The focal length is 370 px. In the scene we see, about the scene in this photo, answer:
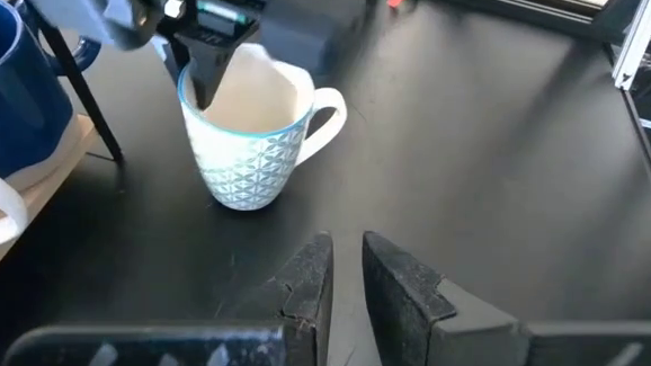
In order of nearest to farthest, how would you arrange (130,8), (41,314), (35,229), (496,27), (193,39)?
1. (130,8)
2. (193,39)
3. (41,314)
4. (35,229)
5. (496,27)

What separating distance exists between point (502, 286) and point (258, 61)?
26.0 cm

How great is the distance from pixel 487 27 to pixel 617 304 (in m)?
0.388

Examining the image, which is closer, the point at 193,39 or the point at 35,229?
the point at 193,39

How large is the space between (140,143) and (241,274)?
0.518 ft

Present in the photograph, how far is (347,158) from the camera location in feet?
1.160

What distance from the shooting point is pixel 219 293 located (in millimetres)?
266

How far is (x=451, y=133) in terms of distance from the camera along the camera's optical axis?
0.393 m

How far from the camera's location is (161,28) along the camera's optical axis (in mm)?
194

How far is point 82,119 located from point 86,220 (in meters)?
0.078

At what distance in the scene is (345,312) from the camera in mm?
272

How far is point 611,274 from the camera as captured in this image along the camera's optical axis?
1.068 feet

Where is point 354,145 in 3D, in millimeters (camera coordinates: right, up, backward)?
(28, 37, -363)

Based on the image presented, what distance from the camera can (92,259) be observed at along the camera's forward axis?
265 millimetres

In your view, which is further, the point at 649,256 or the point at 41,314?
the point at 649,256

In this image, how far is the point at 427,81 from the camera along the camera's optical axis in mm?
436

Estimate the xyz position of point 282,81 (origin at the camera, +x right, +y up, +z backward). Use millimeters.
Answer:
(-28, 66, -238)

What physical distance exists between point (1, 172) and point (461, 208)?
345 millimetres

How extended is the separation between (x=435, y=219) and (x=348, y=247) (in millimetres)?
86

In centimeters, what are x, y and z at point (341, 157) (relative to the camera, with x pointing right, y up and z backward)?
(1.5, 2.5, -35.4)

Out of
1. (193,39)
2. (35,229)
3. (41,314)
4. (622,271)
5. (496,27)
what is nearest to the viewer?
(193,39)

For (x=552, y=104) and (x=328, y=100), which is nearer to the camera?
(x=328, y=100)

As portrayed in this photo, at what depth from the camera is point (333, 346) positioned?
258 mm
